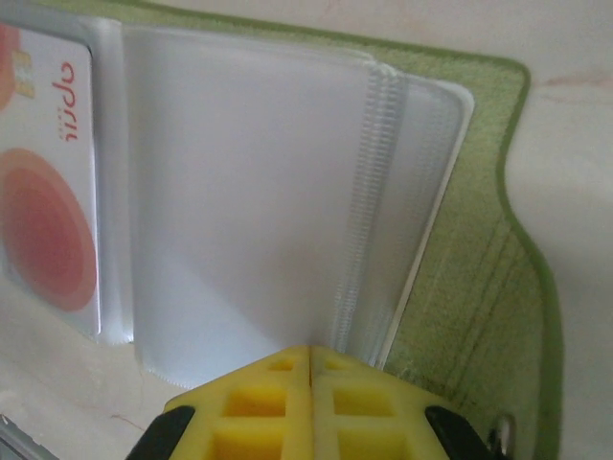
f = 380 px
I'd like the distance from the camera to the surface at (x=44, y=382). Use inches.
7.3 in
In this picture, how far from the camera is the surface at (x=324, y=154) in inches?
3.1 in
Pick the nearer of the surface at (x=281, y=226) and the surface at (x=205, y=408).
the surface at (x=205, y=408)
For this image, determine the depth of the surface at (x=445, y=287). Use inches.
3.1 in
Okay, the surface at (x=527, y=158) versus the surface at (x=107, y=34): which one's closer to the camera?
the surface at (x=527, y=158)
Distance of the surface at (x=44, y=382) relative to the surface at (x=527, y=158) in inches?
8.8 in
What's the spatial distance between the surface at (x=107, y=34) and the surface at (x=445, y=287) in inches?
3.8 in
